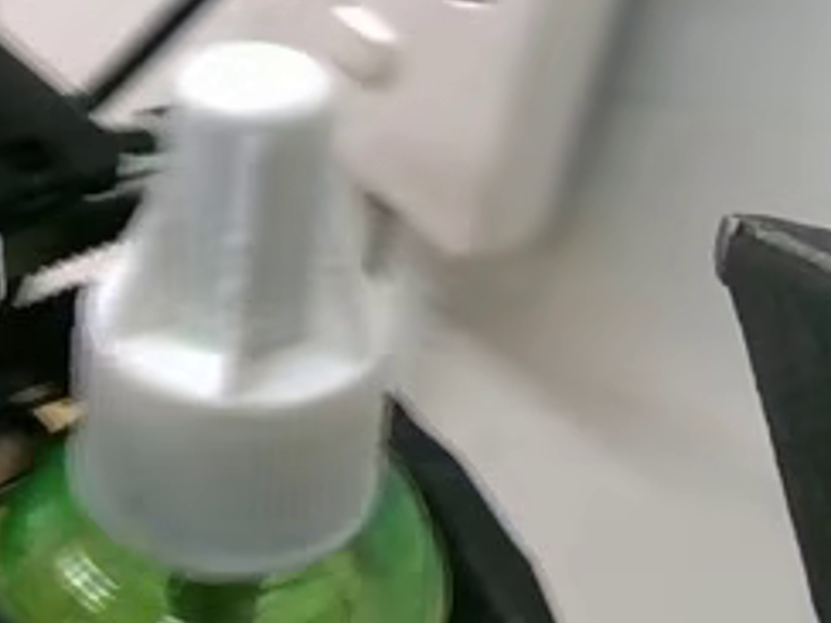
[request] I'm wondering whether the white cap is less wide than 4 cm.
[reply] yes
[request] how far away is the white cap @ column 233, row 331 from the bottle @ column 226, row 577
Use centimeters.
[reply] around 2.5 cm
